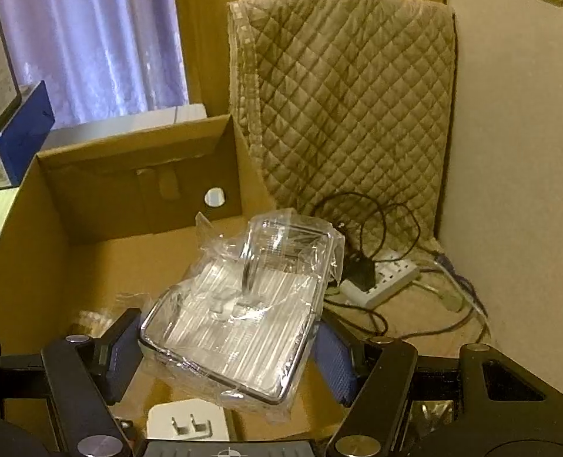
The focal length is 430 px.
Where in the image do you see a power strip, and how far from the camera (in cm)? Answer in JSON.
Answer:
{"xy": [382, 286], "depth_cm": 81.9}

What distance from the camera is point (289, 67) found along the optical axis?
0.701 m

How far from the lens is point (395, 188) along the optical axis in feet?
2.836

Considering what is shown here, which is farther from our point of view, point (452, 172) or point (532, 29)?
point (452, 172)

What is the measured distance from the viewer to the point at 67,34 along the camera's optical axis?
4.364 feet

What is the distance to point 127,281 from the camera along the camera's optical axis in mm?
437

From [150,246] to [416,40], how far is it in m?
0.578

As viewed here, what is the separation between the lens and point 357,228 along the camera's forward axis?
891 mm

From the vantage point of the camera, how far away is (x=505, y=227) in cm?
70.9

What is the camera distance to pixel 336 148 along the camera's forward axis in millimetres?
798

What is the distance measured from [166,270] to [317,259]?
1.097 ft

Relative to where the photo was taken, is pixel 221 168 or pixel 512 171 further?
pixel 512 171

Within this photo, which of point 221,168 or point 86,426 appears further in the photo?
point 221,168

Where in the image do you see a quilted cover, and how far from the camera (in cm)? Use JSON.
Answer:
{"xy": [347, 102], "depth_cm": 75.4}

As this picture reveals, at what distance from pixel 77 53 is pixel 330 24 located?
1.115 metres

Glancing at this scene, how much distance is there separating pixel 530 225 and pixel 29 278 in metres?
0.699

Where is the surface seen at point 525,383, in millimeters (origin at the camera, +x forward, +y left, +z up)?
(75, -50, -31)

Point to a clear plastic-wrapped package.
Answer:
(235,325)

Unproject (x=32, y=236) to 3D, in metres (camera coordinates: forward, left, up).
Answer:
(0.361, 0.229, -0.009)

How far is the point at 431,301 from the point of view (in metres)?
0.818
